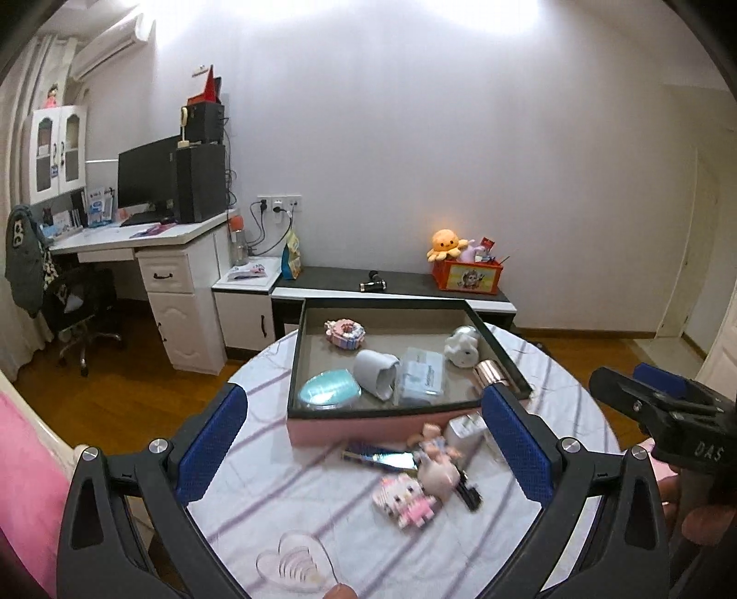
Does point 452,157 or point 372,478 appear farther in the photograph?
point 452,157

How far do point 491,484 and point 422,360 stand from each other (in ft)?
0.605

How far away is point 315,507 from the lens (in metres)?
0.212

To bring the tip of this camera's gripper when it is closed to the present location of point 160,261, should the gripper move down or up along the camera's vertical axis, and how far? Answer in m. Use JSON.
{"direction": "up", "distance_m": 0.214}

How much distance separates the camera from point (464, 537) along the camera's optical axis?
0.182 m

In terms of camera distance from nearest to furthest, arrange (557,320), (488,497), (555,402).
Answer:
(488,497) → (555,402) → (557,320)

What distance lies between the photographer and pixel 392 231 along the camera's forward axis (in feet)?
4.830

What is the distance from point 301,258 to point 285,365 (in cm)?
122.5

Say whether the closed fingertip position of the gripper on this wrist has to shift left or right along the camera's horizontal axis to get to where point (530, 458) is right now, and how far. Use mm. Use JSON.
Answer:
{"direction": "right", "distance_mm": 51}

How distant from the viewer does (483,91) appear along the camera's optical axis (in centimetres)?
108.5

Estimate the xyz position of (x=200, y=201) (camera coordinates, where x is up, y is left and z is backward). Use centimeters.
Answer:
(47.2, 74.7, -110.2)

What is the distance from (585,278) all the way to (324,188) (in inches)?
72.07

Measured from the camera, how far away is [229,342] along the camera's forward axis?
136.3 cm

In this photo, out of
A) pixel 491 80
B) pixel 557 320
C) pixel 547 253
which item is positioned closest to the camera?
pixel 491 80

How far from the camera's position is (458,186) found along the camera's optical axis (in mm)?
1346

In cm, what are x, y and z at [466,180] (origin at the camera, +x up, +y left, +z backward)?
(65.0, -55.4, -132.9)

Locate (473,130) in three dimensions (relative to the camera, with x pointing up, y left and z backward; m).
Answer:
(0.903, -0.585, -1.196)

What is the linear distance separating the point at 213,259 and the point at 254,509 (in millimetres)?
1244

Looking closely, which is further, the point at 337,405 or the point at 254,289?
the point at 254,289

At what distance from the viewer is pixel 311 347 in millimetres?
426

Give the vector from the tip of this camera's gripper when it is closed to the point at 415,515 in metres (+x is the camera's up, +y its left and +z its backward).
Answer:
(-0.150, -0.048, -0.064)

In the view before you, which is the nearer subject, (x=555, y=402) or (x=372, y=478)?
(x=372, y=478)

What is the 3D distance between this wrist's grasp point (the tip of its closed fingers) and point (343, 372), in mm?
207

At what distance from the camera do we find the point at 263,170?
51.94 inches

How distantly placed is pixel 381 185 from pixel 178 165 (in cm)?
100.5

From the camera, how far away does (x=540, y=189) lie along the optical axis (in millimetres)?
1311

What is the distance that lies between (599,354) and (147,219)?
3.165 m
